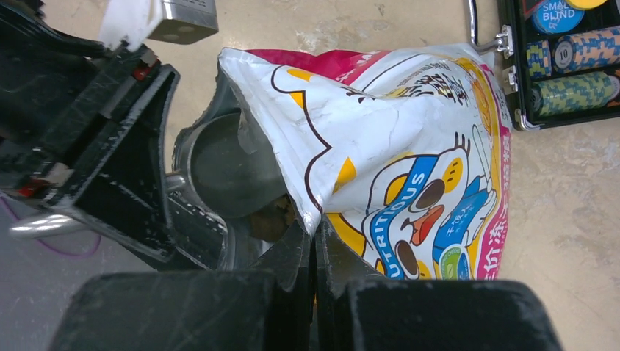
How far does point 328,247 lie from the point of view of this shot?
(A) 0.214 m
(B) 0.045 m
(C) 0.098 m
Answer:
C
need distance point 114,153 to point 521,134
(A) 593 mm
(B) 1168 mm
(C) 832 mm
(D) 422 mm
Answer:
D
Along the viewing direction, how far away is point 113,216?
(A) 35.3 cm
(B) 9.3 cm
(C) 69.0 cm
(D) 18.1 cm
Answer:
D
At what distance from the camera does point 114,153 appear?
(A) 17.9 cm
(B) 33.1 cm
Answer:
A
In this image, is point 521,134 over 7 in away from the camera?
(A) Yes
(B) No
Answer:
A
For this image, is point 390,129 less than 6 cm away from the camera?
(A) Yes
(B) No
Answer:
B
